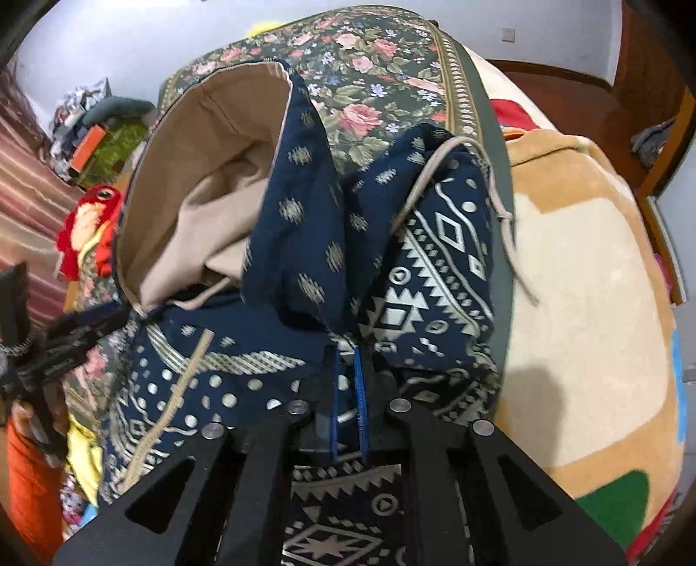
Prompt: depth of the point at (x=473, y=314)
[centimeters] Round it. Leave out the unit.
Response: 13

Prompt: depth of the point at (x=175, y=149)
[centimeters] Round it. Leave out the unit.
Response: 18

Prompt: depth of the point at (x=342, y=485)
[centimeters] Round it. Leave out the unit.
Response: 10

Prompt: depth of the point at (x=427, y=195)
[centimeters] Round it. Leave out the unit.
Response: 15

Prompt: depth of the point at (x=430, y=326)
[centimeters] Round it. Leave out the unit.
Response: 13

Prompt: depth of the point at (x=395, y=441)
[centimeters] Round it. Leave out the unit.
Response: 7

